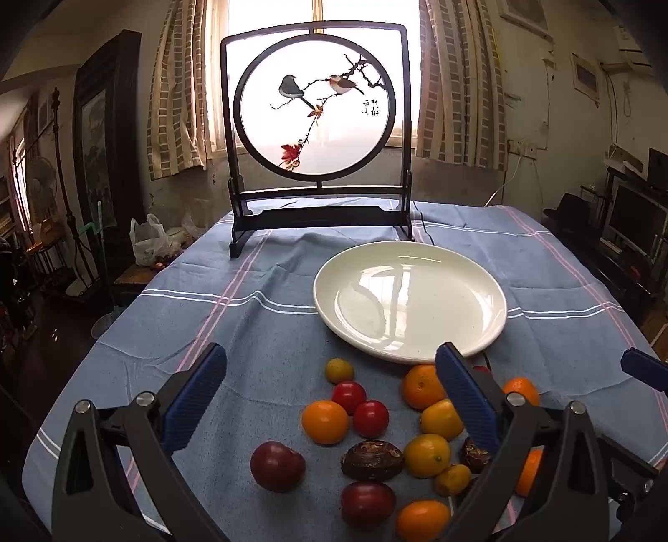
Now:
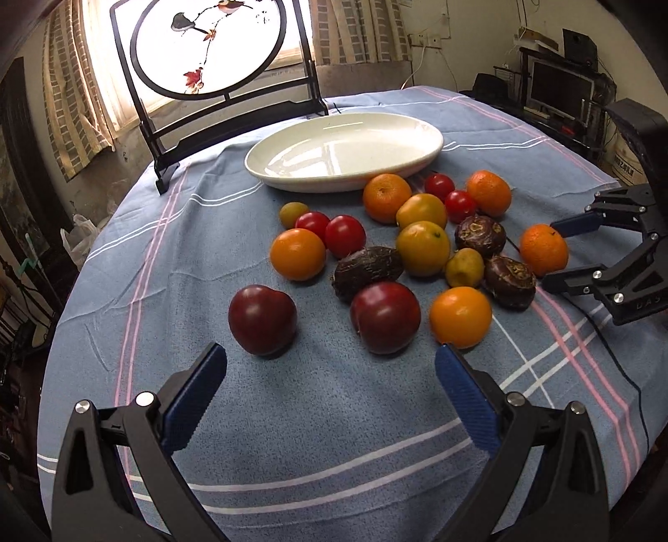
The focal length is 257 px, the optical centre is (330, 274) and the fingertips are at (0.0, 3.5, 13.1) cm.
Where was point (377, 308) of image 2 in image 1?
[360, 503]
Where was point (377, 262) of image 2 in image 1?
[377, 469]
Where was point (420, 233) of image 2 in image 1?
[427, 451]
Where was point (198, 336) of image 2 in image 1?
[222, 449]
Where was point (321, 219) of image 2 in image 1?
[358, 392]
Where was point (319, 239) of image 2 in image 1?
[347, 416]
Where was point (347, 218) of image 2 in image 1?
[378, 406]
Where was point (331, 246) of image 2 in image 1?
[356, 423]
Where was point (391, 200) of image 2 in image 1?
[425, 396]
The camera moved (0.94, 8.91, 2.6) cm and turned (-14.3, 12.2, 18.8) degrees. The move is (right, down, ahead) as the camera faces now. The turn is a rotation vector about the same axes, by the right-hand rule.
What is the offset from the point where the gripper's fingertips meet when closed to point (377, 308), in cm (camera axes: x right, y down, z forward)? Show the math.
Match in image 1: (360, 503)
Lens distortion: too large to triangulate
Estimated depth ≈ 12.4 cm
Right of the camera = (x - centre x) × depth / focal length = (377 - 330) × 12.4 / 257 = 2.3 cm
Down from the camera = (y - centre y) × depth / focal length = (308 - 274) × 12.4 / 257 = 1.6 cm
From the fingertips = (right, down, depth) - fingertips = (2.3, 1.6, 12.4) - (0.0, 3.5, 13.1) = (2.3, -1.9, -0.7) cm
Is that point where the fingertips would close? no
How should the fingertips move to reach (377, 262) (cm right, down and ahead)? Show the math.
Match in image 1: (377, 469)
Lens distortion: too large to triangulate
Estimated depth ≈ 14.7 cm
Right of the camera = (x - centre x) × depth / focal length = (377 - 330) × 14.7 / 257 = 2.7 cm
Down from the camera = (y - centre y) × depth / focal length = (262 - 274) × 14.7 / 257 = -0.7 cm
From the fingertips = (right, down, depth) - fingertips = (2.7, -0.7, 14.7) - (0.0, 3.5, 13.1) = (2.7, -4.2, 1.6) cm
Is that point where the fingertips would close? no
